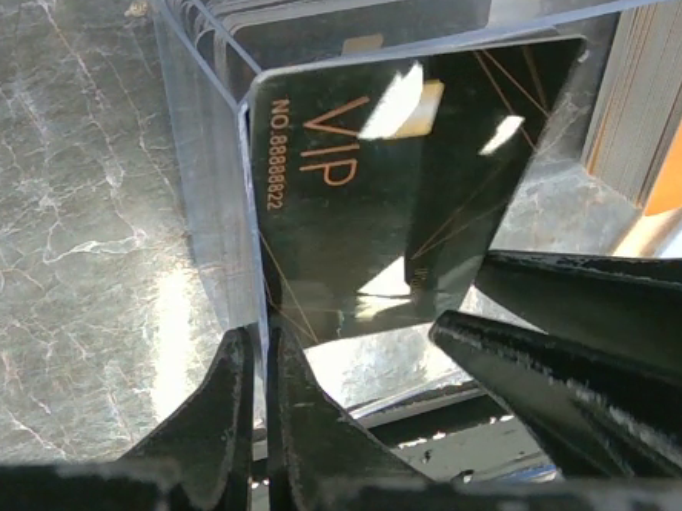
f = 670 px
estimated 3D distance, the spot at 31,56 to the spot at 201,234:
6.8cm
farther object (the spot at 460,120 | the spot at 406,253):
the spot at 406,253
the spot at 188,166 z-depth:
17.2cm
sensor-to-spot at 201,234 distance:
18.8cm
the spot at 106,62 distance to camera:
14.7cm
